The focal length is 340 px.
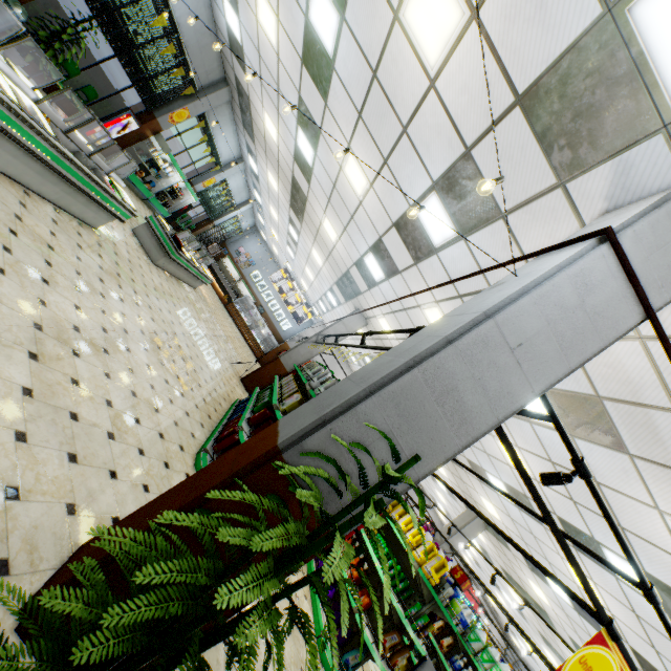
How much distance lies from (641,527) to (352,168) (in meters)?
7.84

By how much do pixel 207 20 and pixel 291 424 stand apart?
12.4 meters

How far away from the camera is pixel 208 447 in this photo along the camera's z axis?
5070 mm

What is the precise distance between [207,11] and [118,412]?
11350 millimetres

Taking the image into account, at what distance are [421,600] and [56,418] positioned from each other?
5.88 m

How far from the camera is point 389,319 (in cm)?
1007

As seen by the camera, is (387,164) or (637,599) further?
(637,599)

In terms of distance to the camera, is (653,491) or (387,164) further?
(387,164)

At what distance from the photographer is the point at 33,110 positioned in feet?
13.8

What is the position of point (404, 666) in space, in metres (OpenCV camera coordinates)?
(1.62, 7.82, 7.93)

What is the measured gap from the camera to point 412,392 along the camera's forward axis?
2.07 metres

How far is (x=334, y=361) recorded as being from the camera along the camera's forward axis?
22.7m

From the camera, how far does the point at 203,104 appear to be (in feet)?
39.2

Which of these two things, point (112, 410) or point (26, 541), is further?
point (112, 410)

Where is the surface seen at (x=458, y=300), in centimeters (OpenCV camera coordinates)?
(223, -64, 608)

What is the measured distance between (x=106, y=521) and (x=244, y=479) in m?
1.63

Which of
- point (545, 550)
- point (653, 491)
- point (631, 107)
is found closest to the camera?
point (631, 107)

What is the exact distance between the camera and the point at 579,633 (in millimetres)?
10164

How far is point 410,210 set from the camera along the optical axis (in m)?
5.89

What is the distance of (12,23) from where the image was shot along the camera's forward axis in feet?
21.8

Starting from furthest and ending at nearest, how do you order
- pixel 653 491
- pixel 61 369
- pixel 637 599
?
pixel 637 599 → pixel 653 491 → pixel 61 369

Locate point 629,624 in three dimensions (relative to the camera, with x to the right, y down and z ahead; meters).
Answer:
(6.10, 5.99, 6.96)

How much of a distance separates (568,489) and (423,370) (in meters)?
6.19
